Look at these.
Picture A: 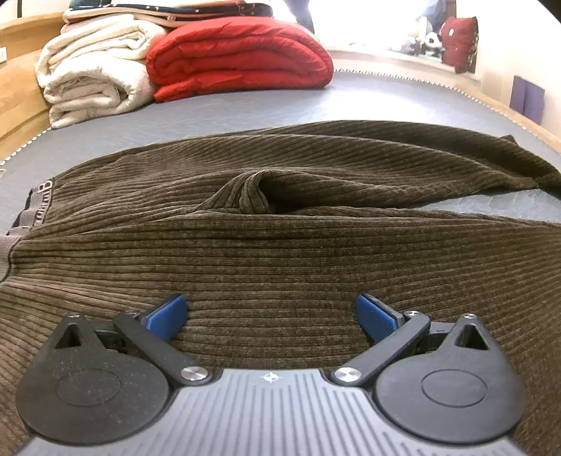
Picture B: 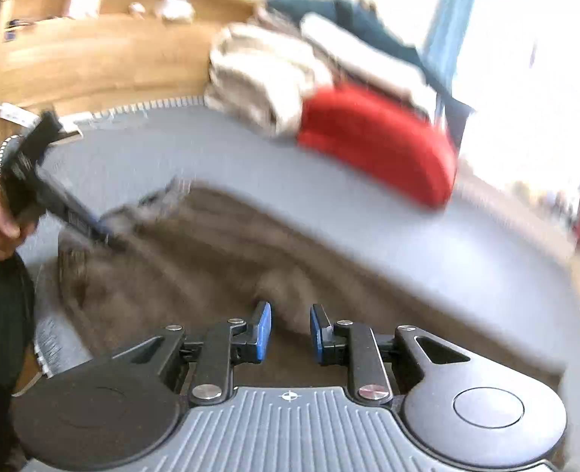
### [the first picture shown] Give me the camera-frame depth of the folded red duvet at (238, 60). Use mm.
It's about 644 mm away.

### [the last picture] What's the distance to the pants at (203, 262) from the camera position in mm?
About 398 mm.

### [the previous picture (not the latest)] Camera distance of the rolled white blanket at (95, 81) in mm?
Estimated at 640 mm.

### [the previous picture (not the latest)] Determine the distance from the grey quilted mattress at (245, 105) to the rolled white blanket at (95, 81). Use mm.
Roughly 617 mm in a straight line.

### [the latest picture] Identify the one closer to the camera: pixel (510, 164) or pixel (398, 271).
Pixel (398, 271) is the nearer one.

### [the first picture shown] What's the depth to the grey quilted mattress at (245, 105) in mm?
About 558 mm.

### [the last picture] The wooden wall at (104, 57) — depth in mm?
The wooden wall at (104, 57) sits about 745 mm away.

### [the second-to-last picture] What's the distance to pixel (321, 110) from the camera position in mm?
It's 504 mm away.

